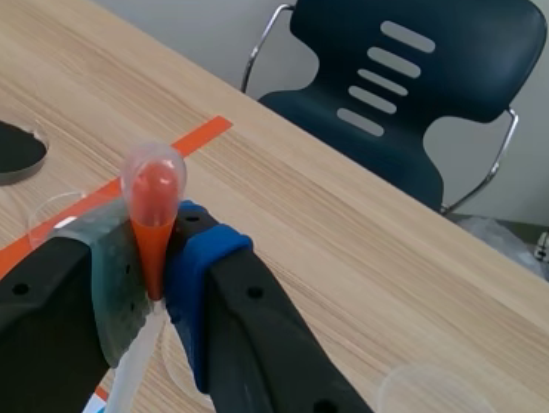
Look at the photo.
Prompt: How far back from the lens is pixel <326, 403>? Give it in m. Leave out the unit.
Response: 0.068

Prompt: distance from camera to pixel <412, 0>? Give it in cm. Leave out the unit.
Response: 109.5

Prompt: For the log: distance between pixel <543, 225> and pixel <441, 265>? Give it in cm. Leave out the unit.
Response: 150.8

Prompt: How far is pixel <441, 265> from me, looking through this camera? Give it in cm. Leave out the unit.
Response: 55.5

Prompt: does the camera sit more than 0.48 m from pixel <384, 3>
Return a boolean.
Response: true

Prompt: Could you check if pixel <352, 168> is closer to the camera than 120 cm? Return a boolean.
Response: true

